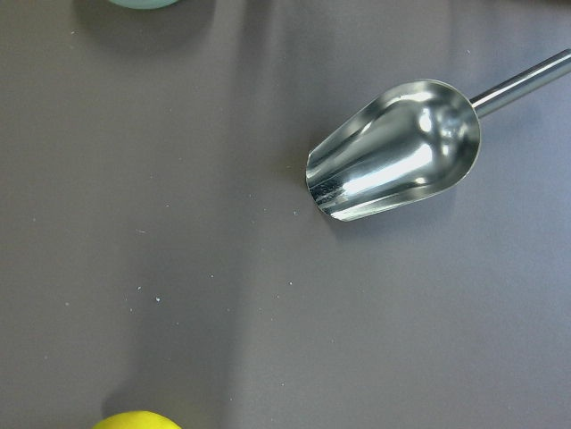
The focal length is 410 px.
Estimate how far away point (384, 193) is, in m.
0.36
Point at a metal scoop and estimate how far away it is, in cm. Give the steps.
Pixel: (409, 147)
Edge pixels: (426, 81), (459, 180)
Size in the image = sqrt((459 - 426)^2 + (180 - 81)^2) = 104 px
Real size ≈ 8.8 cm
Distance = focal length * real size / size in the image = 410 * 8.8 / 104 = 34.7 cm
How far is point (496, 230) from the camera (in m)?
0.37
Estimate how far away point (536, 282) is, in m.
0.37
